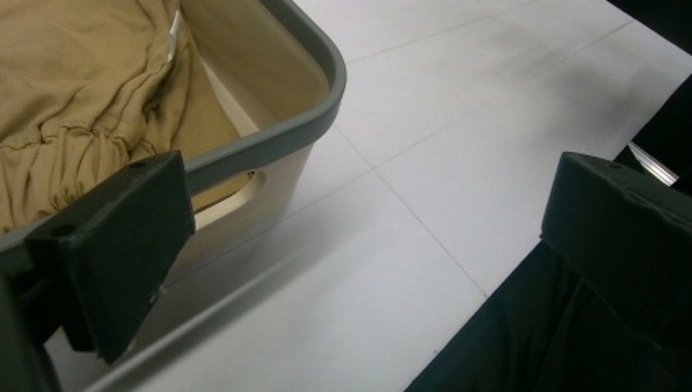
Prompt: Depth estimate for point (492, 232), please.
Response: 9.4 inches

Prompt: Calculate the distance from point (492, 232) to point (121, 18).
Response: 10.8 inches

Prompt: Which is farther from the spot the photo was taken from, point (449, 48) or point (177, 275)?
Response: point (449, 48)

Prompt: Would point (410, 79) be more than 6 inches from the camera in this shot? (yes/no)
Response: yes

